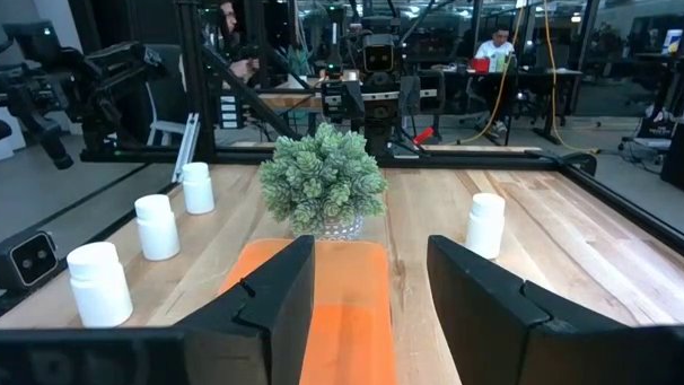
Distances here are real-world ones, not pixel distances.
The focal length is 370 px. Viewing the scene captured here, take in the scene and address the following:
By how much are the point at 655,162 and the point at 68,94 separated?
428.8 cm

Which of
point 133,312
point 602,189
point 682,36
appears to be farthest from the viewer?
point 682,36

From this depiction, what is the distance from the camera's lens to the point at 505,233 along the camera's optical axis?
1.635ft

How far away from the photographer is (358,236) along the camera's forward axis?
0.491m

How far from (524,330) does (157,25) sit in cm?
307.5

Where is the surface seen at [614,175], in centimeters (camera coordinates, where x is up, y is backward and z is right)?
(14.8, -317.5, 238.5)

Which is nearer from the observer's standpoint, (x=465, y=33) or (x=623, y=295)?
(x=623, y=295)

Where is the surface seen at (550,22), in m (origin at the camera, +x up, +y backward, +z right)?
(1.791, -3.823, 2.190)

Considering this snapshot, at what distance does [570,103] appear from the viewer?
399.9 cm

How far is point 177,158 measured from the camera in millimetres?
780

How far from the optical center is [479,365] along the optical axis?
0.077 meters

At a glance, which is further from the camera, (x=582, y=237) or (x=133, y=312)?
(x=582, y=237)

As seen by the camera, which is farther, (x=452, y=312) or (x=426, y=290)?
(x=426, y=290)

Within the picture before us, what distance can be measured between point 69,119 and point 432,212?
0.696 m

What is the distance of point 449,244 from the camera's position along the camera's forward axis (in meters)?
0.098

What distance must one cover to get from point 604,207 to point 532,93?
3.796 m

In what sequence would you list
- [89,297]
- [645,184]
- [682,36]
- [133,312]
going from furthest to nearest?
[682,36] → [645,184] → [133,312] → [89,297]

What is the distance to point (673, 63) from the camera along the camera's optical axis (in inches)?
126.84

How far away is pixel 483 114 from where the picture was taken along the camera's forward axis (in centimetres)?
390.8

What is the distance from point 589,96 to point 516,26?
127.2 cm

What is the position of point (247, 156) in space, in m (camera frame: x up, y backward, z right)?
(0.077, -0.789, -0.202)

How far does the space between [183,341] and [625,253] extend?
55.5 centimetres

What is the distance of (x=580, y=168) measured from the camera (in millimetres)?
709
